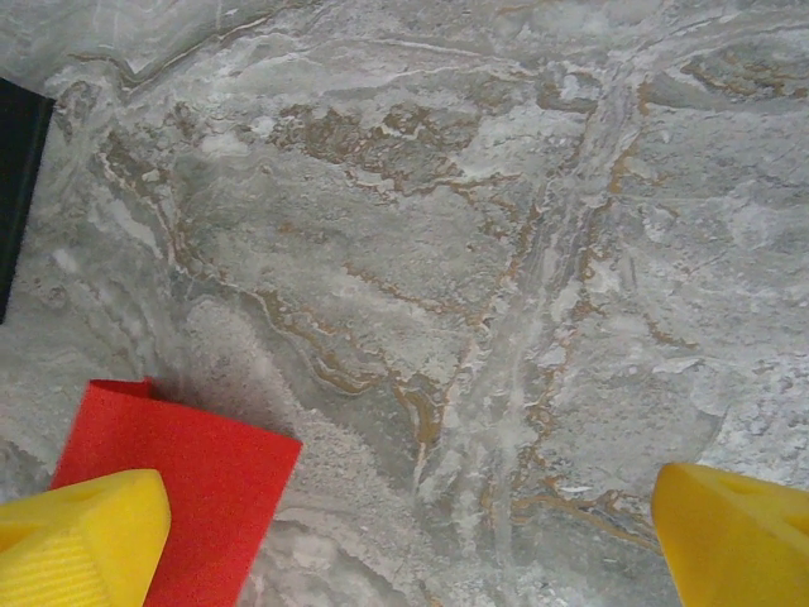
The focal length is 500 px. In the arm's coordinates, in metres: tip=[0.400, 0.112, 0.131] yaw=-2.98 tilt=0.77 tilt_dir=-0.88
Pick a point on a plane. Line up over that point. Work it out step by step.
Plane: at (190, 487)
Where the gripper would land: (537, 446)
Gap right in the picture ~ -0.164 m
Gap up in the picture ~ -0.021 m
Picture right, in the arm's axes = (cos(yaw), sin(yaw)) = (cos(-2.98), sin(-2.98)) = (-0.987, -0.161)
Picture up, in the arm's axes = (-sin(yaw), cos(yaw)) = (0.161, -0.987)
Move = gap right * picture right + gap up * picture up = -0.164 * (-0.987, -0.161) + (-0.021) * (0.161, -0.987) = (0.158, 0.047) m
Goal = tip + move = (0.400, 0.112) + (0.158, 0.047) = (0.558, 0.159) m
Length of the move = sqrt(0.158**2 + 0.047**2) = 0.165 m
Lined up already (within 0.02 m)? 0.165 >= 0.02, so no
